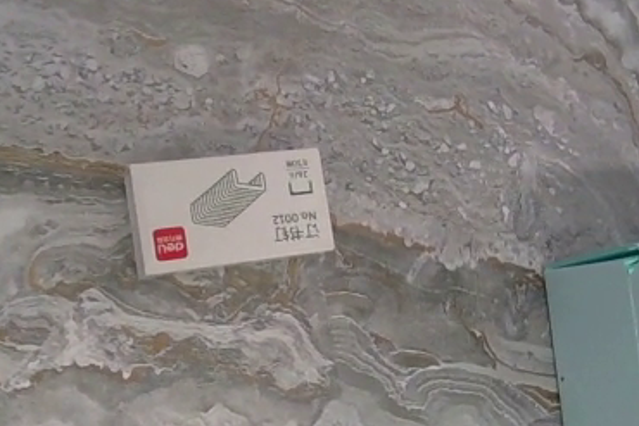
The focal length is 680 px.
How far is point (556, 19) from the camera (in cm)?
24.5
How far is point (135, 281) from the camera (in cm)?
19.2
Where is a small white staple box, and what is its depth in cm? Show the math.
Location: (204, 213)
Edge pixels: (132, 222), (325, 194)
Span in the image = sqrt((325 - 132)^2 + (222 - 194)^2) = 195 px
Real span: about 5.5 cm
Depth = focal length * real span / span in the image = 680 * 5.5 / 195 = 19.2 cm
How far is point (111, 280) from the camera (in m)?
0.190
